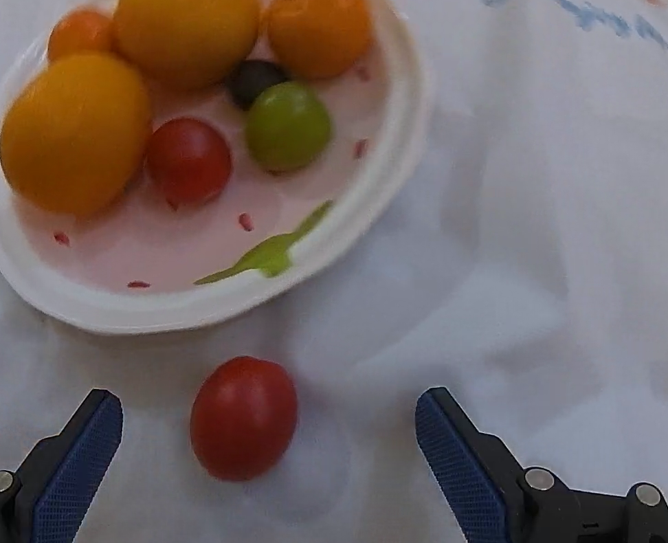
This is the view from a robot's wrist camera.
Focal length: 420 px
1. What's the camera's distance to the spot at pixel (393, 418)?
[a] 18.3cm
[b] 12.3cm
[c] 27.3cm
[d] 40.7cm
b
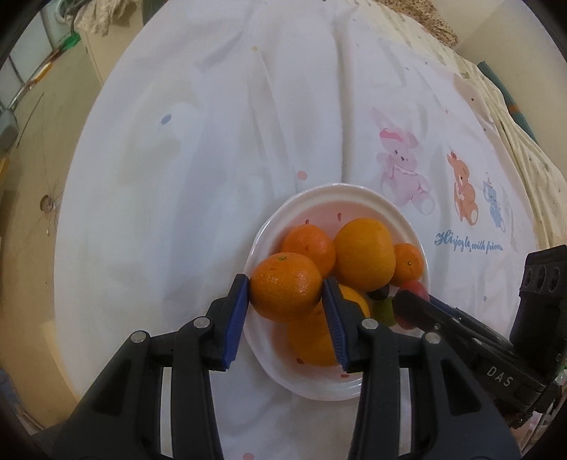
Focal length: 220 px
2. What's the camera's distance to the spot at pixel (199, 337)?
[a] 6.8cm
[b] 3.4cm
a
